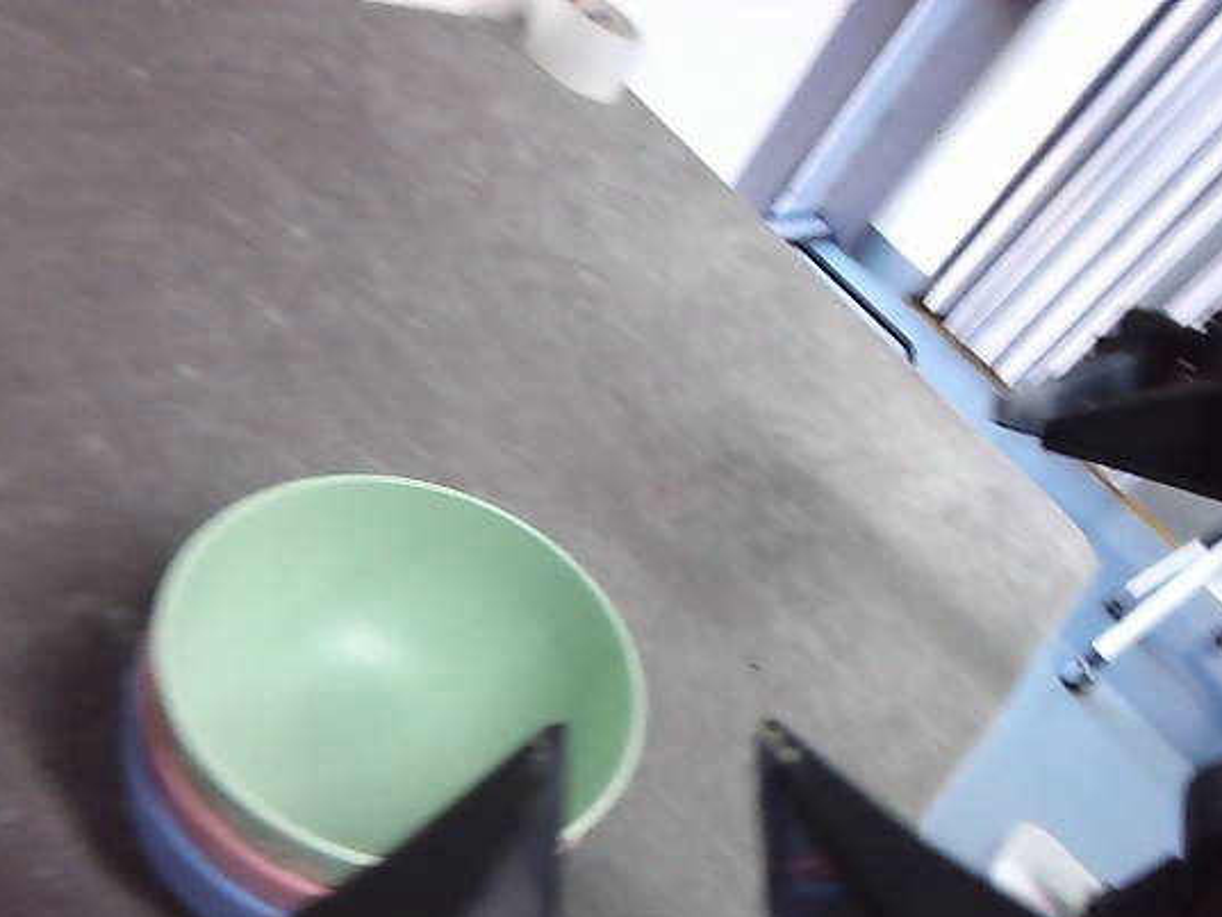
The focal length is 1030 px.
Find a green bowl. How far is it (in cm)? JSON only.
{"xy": [365, 635], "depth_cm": 40.5}
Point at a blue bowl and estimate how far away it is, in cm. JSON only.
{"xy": [215, 897], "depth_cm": 29.9}
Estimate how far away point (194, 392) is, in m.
0.504
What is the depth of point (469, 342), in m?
0.653
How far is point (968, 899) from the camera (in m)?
0.081
